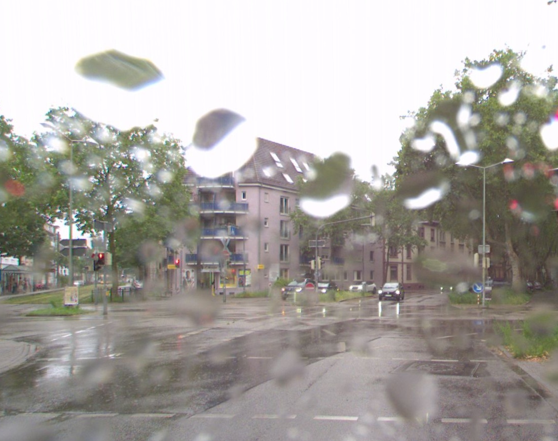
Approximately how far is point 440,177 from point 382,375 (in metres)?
28.2

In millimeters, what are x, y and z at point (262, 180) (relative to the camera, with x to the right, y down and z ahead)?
(-1201, -4221, 56970)

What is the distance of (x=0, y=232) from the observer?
993cm

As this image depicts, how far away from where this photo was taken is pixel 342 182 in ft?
190

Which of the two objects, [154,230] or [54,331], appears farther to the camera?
[154,230]

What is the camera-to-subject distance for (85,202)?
37.8 metres

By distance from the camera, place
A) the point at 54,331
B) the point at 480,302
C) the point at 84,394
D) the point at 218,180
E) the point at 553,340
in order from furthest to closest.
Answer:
the point at 218,180 → the point at 480,302 → the point at 54,331 → the point at 553,340 → the point at 84,394

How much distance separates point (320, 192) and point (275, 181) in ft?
18.8

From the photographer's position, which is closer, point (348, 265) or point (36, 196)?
point (36, 196)

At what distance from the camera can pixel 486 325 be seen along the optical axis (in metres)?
25.0

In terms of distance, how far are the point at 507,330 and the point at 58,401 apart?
8.12 metres

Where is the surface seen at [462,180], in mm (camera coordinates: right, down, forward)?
(12632, -2847, 32370)

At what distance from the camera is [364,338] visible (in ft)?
38.5

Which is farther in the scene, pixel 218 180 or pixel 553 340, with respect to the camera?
pixel 218 180

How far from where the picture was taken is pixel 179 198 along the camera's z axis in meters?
44.8

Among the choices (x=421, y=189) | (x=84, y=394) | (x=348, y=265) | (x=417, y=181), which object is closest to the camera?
(x=84, y=394)

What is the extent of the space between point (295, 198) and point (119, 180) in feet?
78.9

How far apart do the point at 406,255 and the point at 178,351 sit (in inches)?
2705

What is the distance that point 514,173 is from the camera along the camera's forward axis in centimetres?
3417

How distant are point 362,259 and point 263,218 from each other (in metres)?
18.2

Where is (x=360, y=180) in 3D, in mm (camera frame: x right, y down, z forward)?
(9636, -4539, 56300)

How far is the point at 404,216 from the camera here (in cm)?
6284

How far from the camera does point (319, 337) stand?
97.9ft
